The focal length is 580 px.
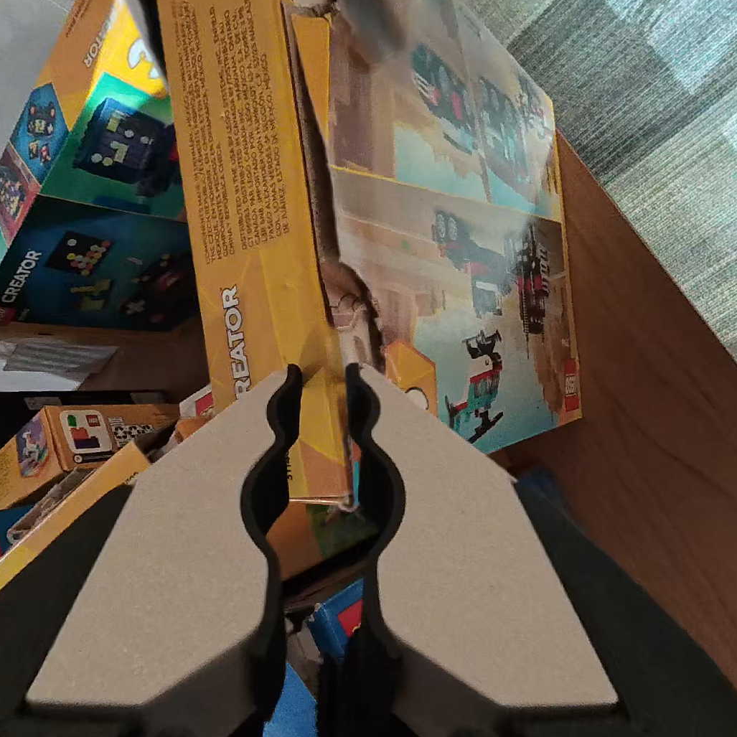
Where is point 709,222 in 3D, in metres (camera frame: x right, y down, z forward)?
(0.738, -0.305, 1.384)

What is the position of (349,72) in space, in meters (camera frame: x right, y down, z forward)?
(-0.007, -0.080, 0.171)

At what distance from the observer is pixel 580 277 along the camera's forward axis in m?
0.370

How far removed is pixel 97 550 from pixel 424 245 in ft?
0.488

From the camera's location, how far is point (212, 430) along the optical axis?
0.106m

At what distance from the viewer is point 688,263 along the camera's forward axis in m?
1.398

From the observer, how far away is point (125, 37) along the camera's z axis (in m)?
0.295

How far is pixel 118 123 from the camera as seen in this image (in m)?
0.325

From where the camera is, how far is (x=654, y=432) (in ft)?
1.138

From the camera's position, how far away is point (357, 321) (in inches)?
6.25

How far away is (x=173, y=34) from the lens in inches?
6.82

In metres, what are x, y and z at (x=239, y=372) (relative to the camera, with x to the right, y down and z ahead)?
(-0.038, 0.003, 0.162)

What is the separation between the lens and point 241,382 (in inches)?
6.37
